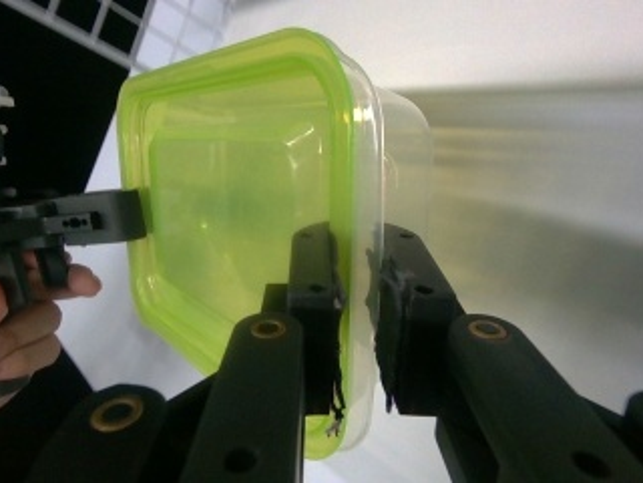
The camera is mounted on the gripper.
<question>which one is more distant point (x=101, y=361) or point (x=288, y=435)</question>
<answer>point (x=101, y=361)</answer>
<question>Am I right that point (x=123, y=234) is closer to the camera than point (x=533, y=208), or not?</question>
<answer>no</answer>
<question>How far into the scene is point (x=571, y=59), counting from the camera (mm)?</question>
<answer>roughly 152 mm</answer>
